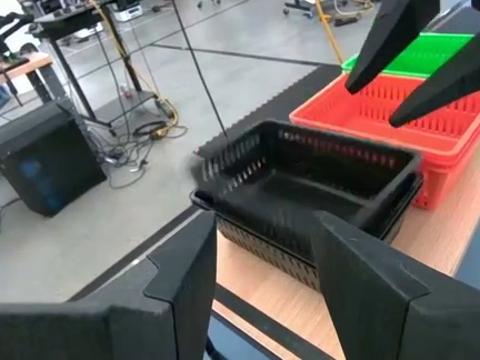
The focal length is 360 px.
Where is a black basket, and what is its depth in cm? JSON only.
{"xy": [291, 170], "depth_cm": 36.3}
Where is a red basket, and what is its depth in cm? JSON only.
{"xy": [445, 133], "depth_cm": 35.7}
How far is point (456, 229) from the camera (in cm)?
29.0
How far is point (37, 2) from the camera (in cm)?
257.7
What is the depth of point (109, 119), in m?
3.18
